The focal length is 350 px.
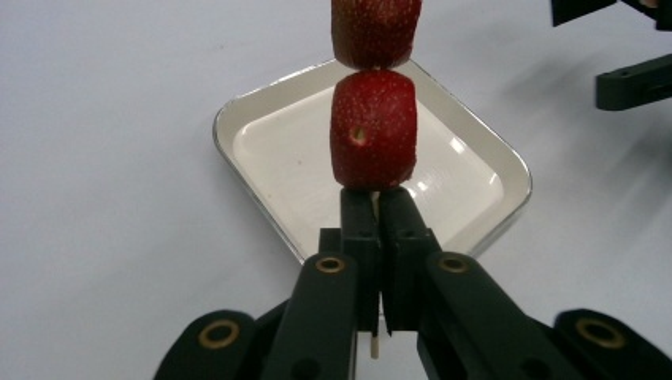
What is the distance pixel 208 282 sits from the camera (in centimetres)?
16.5

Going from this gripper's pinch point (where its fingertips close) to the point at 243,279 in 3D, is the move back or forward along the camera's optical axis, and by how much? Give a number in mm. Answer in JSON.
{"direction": "forward", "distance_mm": 54}

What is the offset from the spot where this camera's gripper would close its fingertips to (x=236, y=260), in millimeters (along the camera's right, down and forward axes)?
(-59, 28, 58)

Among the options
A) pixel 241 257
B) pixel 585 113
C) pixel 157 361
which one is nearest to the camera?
pixel 157 361

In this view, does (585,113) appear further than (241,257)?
Yes

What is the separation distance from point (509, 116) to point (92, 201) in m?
0.28

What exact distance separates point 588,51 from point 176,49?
36.2 centimetres

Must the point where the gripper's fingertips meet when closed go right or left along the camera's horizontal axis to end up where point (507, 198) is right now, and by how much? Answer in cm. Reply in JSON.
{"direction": "right", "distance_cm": 9.6}

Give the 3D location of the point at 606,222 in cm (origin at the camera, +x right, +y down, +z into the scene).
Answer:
(17.3, 2.1, 21.9)

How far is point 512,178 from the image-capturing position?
0.704ft

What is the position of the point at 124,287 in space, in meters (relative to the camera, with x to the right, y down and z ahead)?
(-0.098, 0.045, 0.158)

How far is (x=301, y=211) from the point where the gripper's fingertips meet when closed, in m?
0.08

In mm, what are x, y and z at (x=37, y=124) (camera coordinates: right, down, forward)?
(-172, -38, 196)

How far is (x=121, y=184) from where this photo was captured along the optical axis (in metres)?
0.18

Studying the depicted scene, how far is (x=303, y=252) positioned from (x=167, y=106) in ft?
0.42

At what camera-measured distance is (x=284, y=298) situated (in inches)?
6.53

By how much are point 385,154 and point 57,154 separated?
0.656 ft

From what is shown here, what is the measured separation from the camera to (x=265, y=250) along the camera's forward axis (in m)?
0.18

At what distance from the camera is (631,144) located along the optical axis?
262 millimetres

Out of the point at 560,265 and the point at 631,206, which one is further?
the point at 631,206

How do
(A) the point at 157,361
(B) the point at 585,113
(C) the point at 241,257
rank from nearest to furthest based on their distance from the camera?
(A) the point at 157,361
(C) the point at 241,257
(B) the point at 585,113

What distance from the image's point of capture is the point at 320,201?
0.635 ft

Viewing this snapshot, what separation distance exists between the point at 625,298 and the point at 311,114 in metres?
0.21

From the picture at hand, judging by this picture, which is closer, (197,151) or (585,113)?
(197,151)

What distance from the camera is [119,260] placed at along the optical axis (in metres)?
0.16

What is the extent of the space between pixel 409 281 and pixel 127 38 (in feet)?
0.88

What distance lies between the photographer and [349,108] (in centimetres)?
7.4
